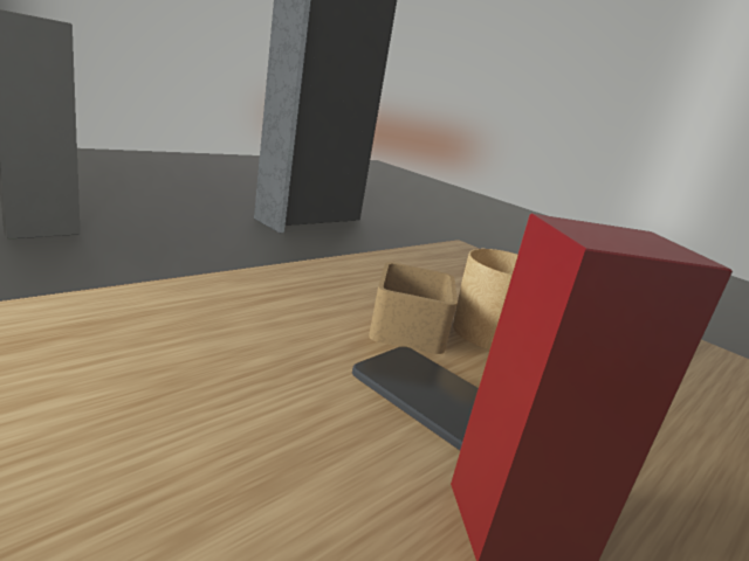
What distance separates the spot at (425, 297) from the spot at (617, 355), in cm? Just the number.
33
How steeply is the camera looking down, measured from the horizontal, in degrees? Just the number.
21
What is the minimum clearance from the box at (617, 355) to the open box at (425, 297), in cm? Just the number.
17
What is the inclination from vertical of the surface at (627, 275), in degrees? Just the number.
0
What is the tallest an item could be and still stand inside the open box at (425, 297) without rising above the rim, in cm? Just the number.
5
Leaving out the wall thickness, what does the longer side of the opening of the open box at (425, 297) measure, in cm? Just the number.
8
